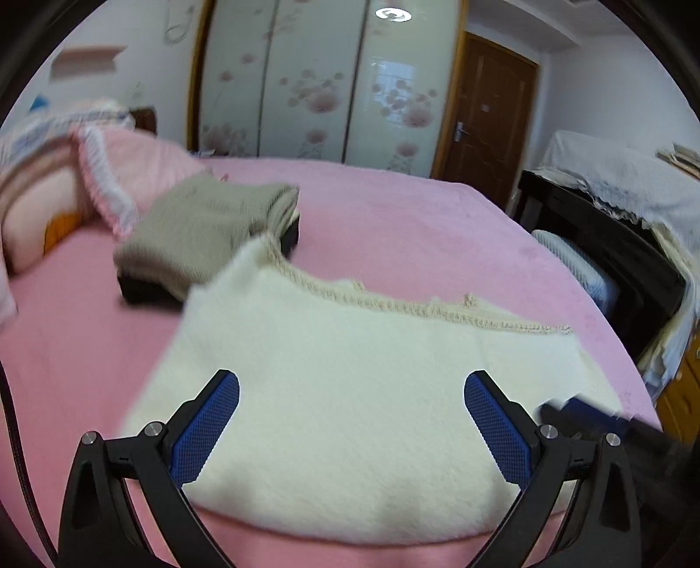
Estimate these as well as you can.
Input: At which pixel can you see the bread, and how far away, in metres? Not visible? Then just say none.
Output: none
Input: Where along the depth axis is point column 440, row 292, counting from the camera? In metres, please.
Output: 0.41 metres
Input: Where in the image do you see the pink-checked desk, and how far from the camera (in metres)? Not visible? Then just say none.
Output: none
